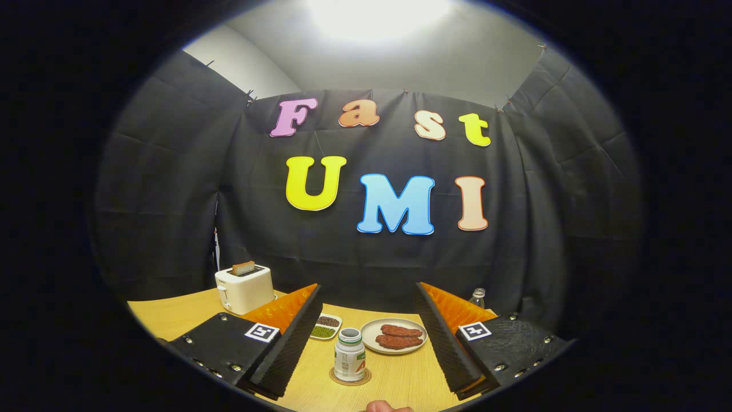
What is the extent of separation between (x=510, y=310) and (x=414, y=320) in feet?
1.80

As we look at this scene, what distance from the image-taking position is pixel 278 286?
821 millimetres

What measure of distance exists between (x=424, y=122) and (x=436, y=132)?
0.09 metres

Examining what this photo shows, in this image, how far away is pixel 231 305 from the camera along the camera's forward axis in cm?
41.4

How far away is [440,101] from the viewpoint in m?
0.85

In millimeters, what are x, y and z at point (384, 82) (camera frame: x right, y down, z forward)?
(158, -1760, 1668)

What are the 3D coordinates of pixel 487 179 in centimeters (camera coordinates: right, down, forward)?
(57.6, -18.9, 78.2)

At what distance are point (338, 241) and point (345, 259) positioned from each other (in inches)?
3.80

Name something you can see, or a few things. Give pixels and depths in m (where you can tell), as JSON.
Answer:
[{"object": "round coaster", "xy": [362, 381]}, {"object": "bottle", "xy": [350, 355]}, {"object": "wooden table", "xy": [171, 320]}, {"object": "two-part dish", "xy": [326, 327], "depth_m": 0.454}, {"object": "plate", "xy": [394, 336], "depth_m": 0.432}, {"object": "toaster", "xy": [245, 288], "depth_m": 0.470}]

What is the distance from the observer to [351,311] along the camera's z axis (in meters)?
0.60

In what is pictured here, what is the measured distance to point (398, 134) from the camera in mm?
846

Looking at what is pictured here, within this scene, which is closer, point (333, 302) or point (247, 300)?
point (247, 300)

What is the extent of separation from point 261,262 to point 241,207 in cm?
37.8

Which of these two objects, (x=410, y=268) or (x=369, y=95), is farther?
(x=369, y=95)

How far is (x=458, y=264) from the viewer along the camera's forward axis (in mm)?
754

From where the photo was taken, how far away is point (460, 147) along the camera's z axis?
81.3 centimetres

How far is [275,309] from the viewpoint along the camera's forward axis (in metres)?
0.09

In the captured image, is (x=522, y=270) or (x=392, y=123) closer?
(x=522, y=270)
